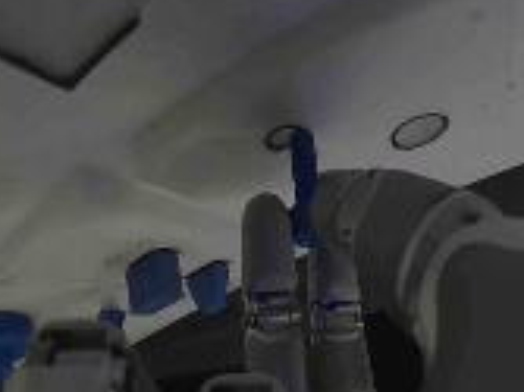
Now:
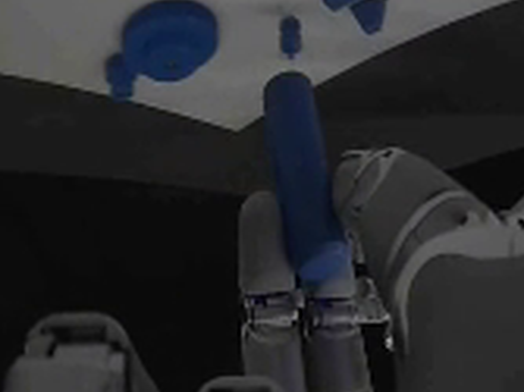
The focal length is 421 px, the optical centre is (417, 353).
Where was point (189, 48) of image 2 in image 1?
[0, 360]
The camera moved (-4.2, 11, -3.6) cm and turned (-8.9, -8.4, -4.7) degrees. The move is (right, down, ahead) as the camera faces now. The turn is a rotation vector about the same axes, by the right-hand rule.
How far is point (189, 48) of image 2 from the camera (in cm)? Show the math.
Same point in image 1: (0, 360)
Lens distortion: too large to triangulate
Estimated depth ≈ 20.9 cm
